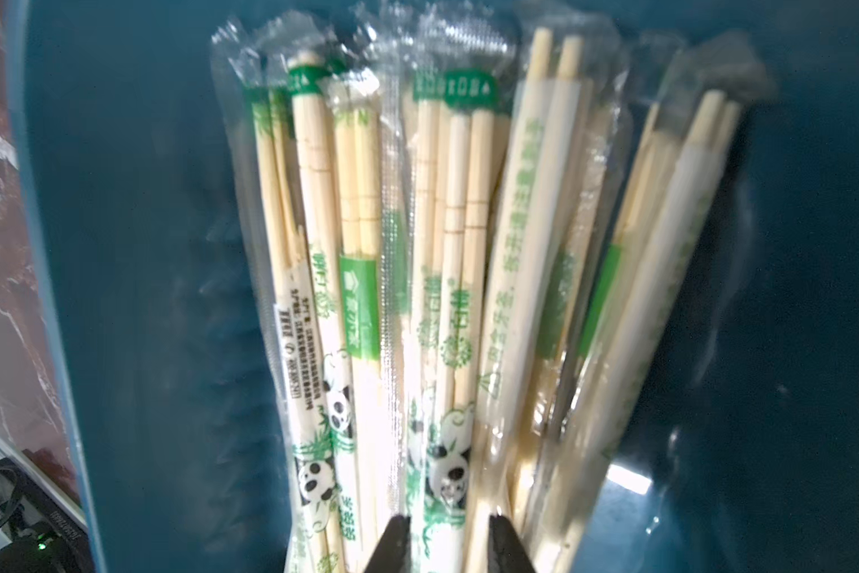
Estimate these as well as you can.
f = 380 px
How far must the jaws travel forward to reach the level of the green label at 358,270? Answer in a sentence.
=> The approach depth from the fingertips to the green label at 358,270 is about 3.1 cm.
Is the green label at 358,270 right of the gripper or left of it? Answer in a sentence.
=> With the gripper as reference, the green label at 358,270 sits to the left.
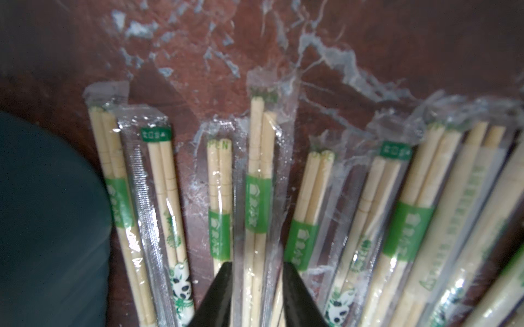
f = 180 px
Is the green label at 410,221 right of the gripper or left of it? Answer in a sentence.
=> With the gripper as reference, the green label at 410,221 sits to the right.
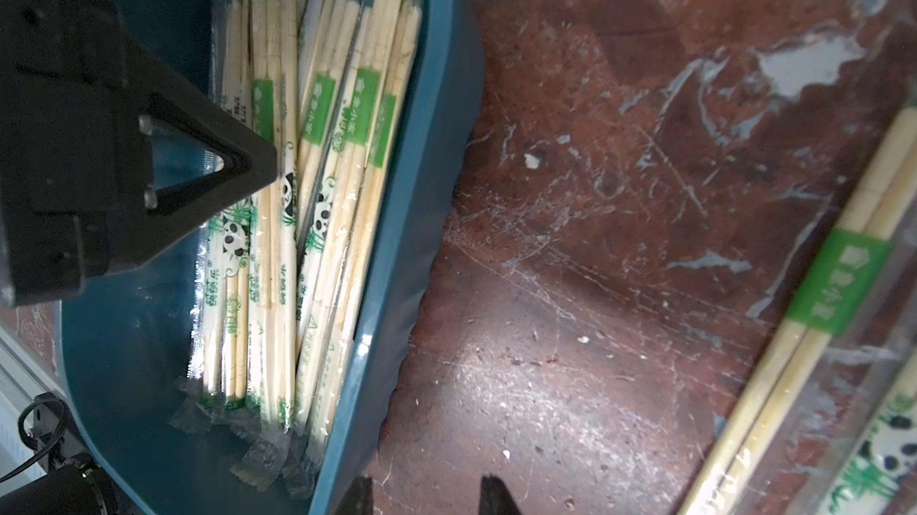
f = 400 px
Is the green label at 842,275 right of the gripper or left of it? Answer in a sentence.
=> With the gripper as reference, the green label at 842,275 sits to the right.
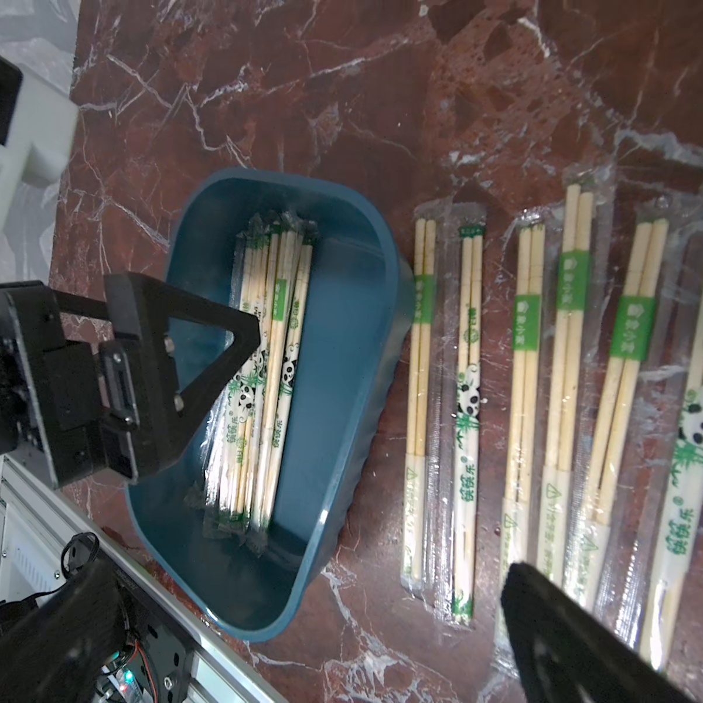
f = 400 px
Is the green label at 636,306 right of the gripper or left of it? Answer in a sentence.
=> With the gripper as reference, the green label at 636,306 sits to the right.
